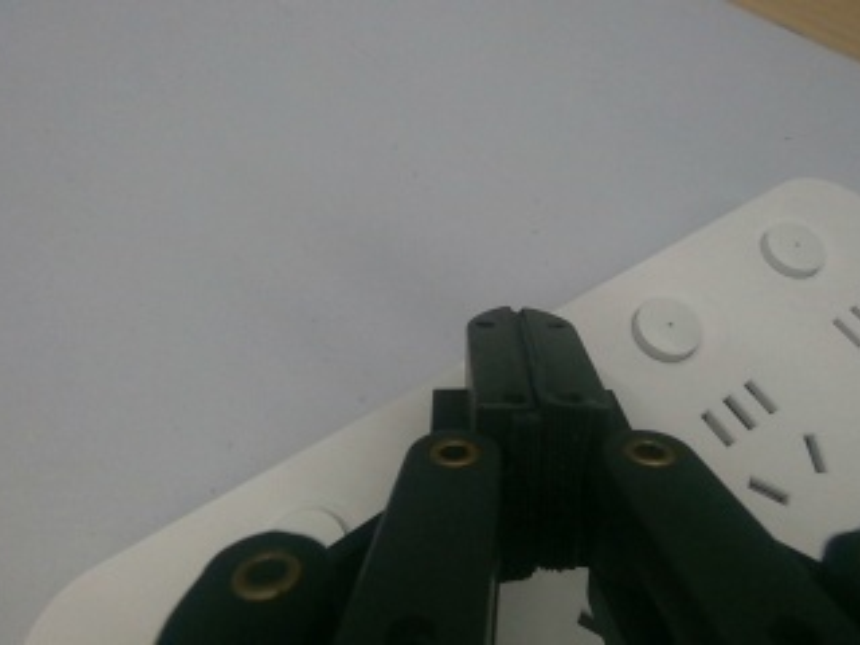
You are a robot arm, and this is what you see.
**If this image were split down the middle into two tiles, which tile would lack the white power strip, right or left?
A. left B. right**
A. left

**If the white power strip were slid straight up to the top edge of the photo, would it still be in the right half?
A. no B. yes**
B. yes

